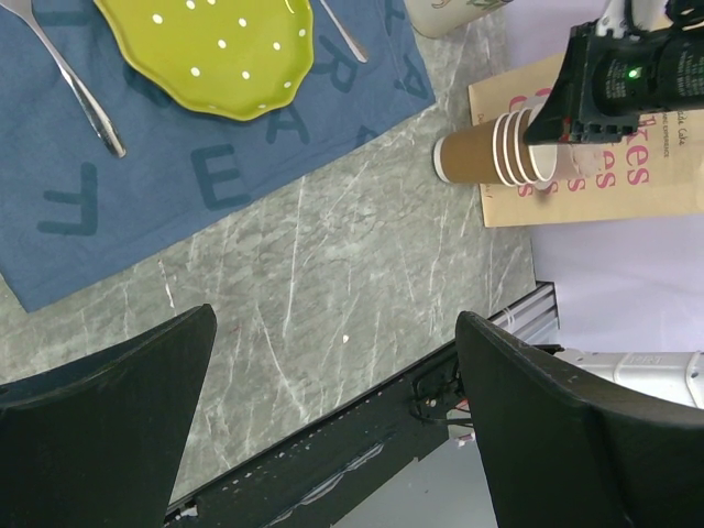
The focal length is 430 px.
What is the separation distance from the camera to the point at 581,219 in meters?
0.548

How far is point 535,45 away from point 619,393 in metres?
0.746

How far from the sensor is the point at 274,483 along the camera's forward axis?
0.440 meters

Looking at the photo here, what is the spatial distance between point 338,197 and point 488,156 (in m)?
0.193

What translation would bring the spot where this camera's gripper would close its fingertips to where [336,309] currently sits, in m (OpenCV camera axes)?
(-0.010, 0.030, 0.336)

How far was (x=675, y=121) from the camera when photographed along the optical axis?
17.99 inches

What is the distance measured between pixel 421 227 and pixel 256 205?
23.8 centimetres

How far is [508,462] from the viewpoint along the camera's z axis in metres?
0.099

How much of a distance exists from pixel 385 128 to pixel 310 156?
11.9cm

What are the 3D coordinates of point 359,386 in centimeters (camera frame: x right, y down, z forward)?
(1.0, 14.2, 51.0)

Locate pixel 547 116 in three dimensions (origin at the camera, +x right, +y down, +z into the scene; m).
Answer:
(0.198, -0.152, 0.430)

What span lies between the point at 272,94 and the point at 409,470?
0.485 m

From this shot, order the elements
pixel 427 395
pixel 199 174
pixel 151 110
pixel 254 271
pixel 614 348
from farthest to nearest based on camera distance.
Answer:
pixel 614 348 → pixel 427 395 → pixel 254 271 → pixel 199 174 → pixel 151 110

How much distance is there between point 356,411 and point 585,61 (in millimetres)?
420

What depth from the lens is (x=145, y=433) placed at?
10.2 cm

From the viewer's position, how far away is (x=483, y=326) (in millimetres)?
123

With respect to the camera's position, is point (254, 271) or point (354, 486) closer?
point (254, 271)

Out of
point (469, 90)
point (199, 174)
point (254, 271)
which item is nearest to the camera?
point (199, 174)

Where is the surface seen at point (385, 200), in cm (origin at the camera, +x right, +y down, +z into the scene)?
(4.3, -8.1, 52.7)

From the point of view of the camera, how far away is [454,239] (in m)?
0.613

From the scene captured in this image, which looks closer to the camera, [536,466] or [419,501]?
[536,466]

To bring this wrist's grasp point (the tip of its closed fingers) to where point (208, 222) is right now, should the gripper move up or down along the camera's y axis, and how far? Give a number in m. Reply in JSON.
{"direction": "up", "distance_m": 0.057}

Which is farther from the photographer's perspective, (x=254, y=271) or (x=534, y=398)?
(x=254, y=271)

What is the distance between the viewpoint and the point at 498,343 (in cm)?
10.9

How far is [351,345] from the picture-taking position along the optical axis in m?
0.501

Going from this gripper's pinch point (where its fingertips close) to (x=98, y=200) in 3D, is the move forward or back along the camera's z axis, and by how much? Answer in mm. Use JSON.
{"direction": "forward", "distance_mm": 181}

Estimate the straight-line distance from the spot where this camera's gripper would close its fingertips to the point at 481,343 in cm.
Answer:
5.2
